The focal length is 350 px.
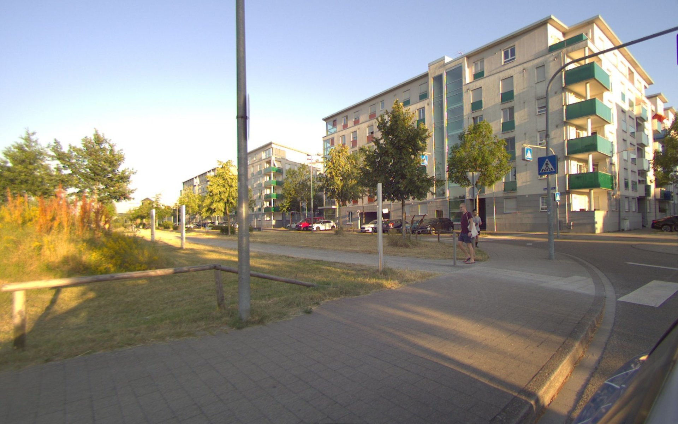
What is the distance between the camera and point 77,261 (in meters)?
8.11

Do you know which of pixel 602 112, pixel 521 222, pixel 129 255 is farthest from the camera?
pixel 521 222

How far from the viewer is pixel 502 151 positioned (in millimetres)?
28192

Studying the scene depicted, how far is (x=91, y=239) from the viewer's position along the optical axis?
873cm

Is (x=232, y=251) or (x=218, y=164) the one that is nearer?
(x=232, y=251)

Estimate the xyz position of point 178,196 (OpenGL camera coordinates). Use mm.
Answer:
(-21626, 1560, -48652)

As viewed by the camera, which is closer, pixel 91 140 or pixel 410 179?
pixel 410 179

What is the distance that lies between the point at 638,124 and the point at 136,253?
161 feet

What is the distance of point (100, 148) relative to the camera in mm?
21985

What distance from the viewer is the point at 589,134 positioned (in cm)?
2788

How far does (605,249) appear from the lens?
1413 centimetres

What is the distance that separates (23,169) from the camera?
2419 cm

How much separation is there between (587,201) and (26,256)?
3751 cm

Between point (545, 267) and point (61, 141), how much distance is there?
963 inches

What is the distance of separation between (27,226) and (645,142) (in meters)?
53.0

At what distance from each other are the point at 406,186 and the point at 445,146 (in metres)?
26.6

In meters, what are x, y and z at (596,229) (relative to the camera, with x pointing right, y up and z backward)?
(20.90, -1.66, -27.91)

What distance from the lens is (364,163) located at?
56.6ft

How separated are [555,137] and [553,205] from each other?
557 centimetres

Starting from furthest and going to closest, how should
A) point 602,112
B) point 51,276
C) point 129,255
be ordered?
point 602,112 > point 129,255 > point 51,276

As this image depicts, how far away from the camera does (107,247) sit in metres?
8.89

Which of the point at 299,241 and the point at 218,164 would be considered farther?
the point at 218,164

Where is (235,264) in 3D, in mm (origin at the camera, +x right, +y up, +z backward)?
(-3049, -1666, -10757)
